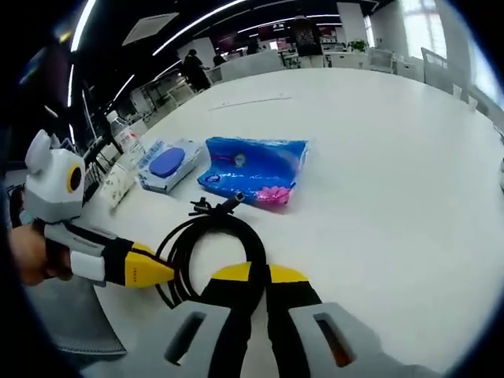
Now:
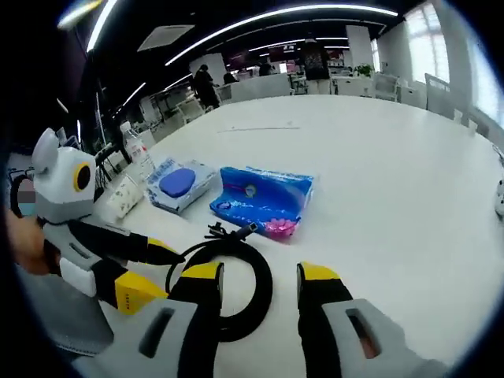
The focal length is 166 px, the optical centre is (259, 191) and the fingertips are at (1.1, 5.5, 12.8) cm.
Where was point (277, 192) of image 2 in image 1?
[268, 158]
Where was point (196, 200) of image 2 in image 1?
[185, 177]
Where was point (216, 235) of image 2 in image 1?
[200, 211]
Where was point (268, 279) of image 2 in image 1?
[262, 256]
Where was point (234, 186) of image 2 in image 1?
[222, 157]
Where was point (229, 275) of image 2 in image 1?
[216, 253]
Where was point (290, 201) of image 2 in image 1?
[283, 166]
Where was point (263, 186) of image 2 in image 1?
[252, 152]
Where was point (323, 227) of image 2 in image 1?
[319, 194]
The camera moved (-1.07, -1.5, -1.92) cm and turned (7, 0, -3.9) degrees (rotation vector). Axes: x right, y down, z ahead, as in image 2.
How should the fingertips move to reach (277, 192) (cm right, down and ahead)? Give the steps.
Same point in image 1: (268, 158)
Lens distortion: small
Without the rotation = (268, 158) rotated by (-7, 0, 3.9) degrees = (269, 179)
Parallax in y = 179 - 192 = -13 px
Pixels from centre = 179 - 191 = -12 px
Depth = (focal length × move down - pixels from centre × move ahead) / parallax = (166 × (-1.5) - (-12) × (-1.92)) / (-13) = (-249 - 23.04) / (-13) = -272.04 / (-13) = 20.9 cm
Right of the camera = (x - centre x) × depth / focal length = (277 - 259) × 20.9 / 166 = 2.3 cm
Down from the camera = (y - centre y) × depth / focal length = (192 - 191) × 20.9 / 166 = 0.1 cm
From the fingertips = (right, down, depth) - fingertips = (2.3, 0.1, 20.9) - (1.1, 5.5, 12.8) = (1.2, -5.4, 8.1) cm
Between the fingers? no
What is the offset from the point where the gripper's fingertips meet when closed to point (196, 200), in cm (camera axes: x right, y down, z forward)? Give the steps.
Same point in image 1: (185, 177)
Lens distortion: too large to triangulate
Estimated depth ≈ 26.4 cm
Right of the camera ≈ -10.6 cm
Down from the camera ≈ 1.5 cm
From the fingertips = (right, down, depth) - fingertips = (-10.6, 1.5, 26.4) - (1.1, 5.5, 12.8) = (-11.7, -4.0, 13.6) cm
Between the fingers? no
